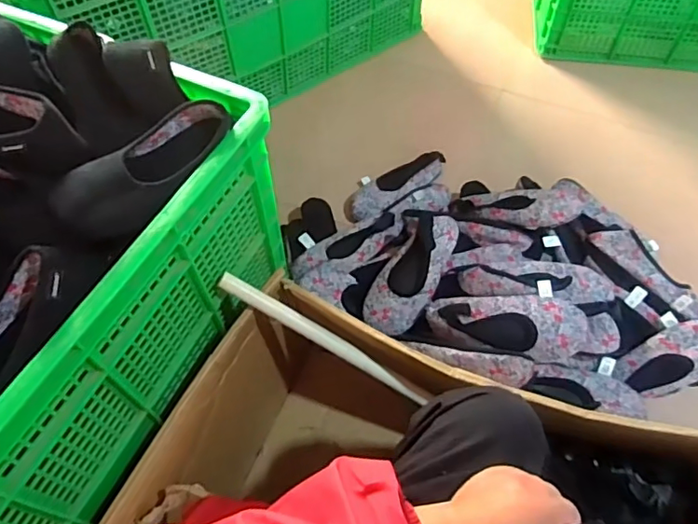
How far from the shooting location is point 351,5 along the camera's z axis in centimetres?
136.7

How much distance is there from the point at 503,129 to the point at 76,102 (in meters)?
1.048

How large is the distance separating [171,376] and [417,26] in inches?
48.84

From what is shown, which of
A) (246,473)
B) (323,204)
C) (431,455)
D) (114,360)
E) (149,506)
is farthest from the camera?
(323,204)

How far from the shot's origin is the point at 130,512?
0.701 metres

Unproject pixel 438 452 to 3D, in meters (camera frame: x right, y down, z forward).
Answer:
(0.088, 0.186, 0.549)

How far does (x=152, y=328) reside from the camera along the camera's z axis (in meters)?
0.682

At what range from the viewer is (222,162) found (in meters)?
0.660

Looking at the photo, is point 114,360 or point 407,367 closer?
point 114,360

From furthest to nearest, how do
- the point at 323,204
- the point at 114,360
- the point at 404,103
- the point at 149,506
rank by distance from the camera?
the point at 404,103 → the point at 323,204 → the point at 149,506 → the point at 114,360

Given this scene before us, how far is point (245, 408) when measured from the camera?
949 mm

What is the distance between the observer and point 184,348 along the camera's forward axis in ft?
2.553

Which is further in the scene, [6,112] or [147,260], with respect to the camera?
[6,112]

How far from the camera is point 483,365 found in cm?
87.2

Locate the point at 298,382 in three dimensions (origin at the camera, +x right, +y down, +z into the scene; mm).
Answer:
(-92, 221, 1022)

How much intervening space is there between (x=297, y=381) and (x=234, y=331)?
0.257m

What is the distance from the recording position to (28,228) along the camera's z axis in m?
0.619

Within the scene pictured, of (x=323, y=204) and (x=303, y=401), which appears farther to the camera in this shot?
(x=323, y=204)

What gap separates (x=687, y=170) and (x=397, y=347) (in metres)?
1.009

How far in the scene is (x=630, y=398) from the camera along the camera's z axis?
89.8 centimetres

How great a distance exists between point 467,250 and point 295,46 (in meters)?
0.693

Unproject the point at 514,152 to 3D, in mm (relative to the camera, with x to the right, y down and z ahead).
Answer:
(425, -281, 1373)

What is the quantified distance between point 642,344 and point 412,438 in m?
0.568
